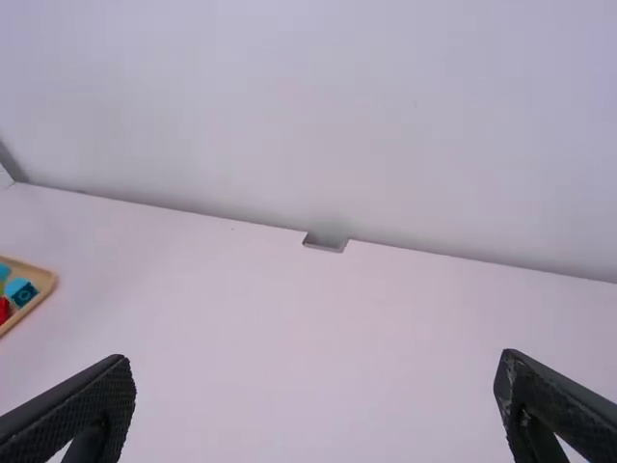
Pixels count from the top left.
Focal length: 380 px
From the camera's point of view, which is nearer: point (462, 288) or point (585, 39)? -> point (585, 39)
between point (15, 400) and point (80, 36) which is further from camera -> point (80, 36)
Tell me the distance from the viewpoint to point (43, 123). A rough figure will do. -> 70 cm
